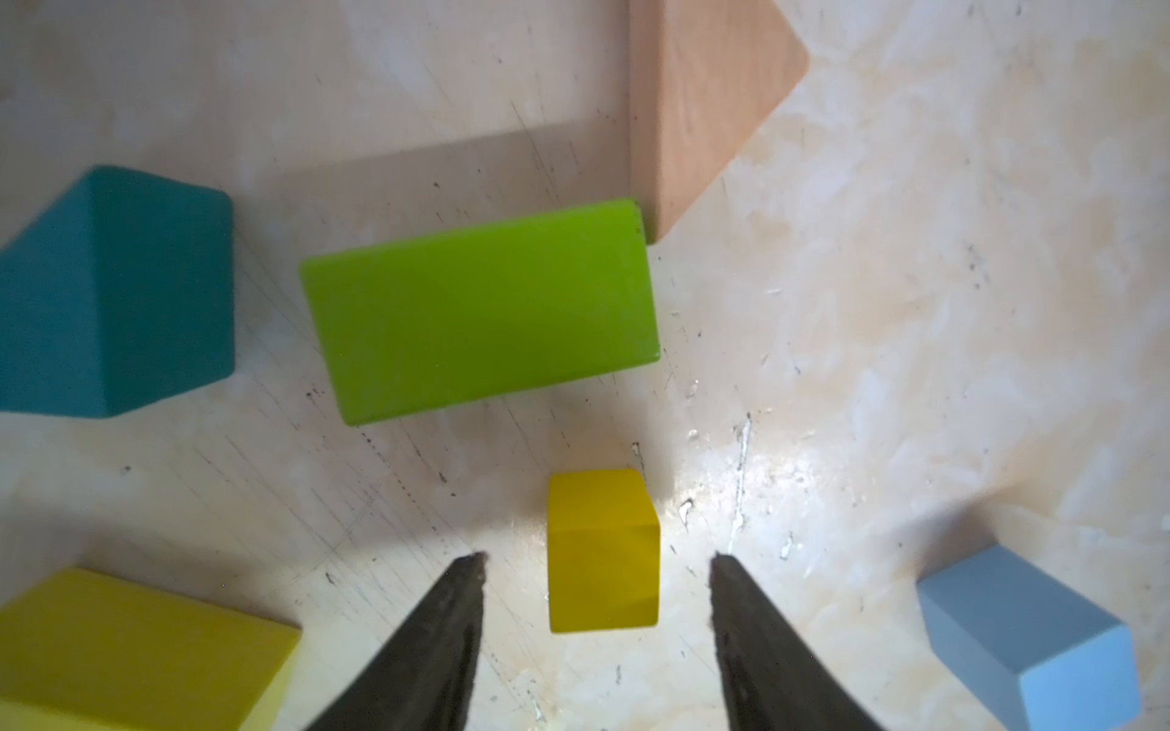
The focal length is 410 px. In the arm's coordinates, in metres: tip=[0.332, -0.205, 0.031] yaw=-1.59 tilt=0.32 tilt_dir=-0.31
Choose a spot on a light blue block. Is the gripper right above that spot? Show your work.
Light blue block: pixel (1038, 650)
Where the gripper would land: (589, 581)
Error right in the image ≈ 0.115 m
Error up in the image ≈ -0.024 m
Image right, in the arm's axes = (cos(yaw), sin(yaw)) = (cos(-1.59), sin(-1.59)) = (-0.019, -1.000)
Image up, in the arm's axes = (-sin(yaw), cos(yaw)) = (1.000, -0.019)
Move = error right × image right + error up × image up = 0.115 × (-0.019, -1.000) + (-0.024) × (1.000, -0.019) = (-0.026, -0.115) m
Goal = tip + move = (0.332, -0.205) + (-0.026, -0.115) = (0.306, -0.320) m
Length of the move = √((-0.026)² + (-0.115)²) = 0.118 m
Lined up (within 0.02 m)? 0.118 ≥ 0.02, so no
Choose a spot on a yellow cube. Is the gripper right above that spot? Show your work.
Yellow cube: pixel (603, 519)
Where the gripper would land: (589, 581)
Error right in the image ≈ 0.004 m
Error up in the image ≈ 0.014 m
Image right, in the arm's axes = (cos(yaw), sin(yaw)) = (cos(-1.59), sin(-1.59)) = (-0.019, -1.000)
Image up, in the arm's axes = (-sin(yaw), cos(yaw)) = (1.000, -0.019)
Move = error right × image right + error up × image up = 0.004 × (-0.019, -1.000) + 0.014 × (1.000, -0.019) = (0.014, -0.004) m
Goal = tip + move = (0.332, -0.205) + (0.014, -0.004) = (0.346, -0.209) m
Length of the move = √(0.014² + (-0.004)²) = 0.015 m
Lined up (within 0.02 m)? 0.015 < 0.02, so yes
